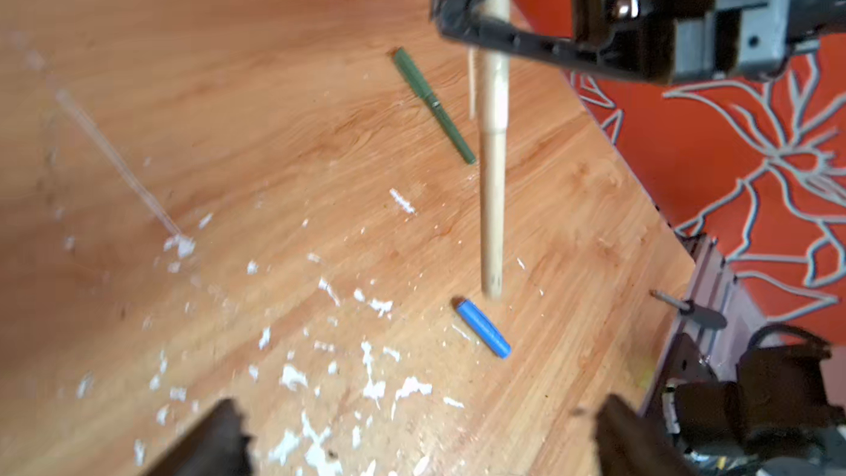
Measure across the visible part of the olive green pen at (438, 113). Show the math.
Real size ~ 13.7 cm
Opposite edges: (395, 50), (472, 163)
Size in pixels = sqrt((472 - 395)**2 + (163 - 50)**2) = 137 px
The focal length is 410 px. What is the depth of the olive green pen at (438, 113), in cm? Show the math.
Depth = focal length * real size / size in pixels = 410 * 13.7 / 137 = 41.0 cm
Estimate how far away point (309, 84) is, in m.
0.367
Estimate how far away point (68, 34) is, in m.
0.281
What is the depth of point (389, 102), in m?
0.409
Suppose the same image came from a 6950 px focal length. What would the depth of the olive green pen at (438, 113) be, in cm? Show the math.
Depth = focal length * real size / size in pixels = 6950 * 13.7 / 137 = 695.0 cm
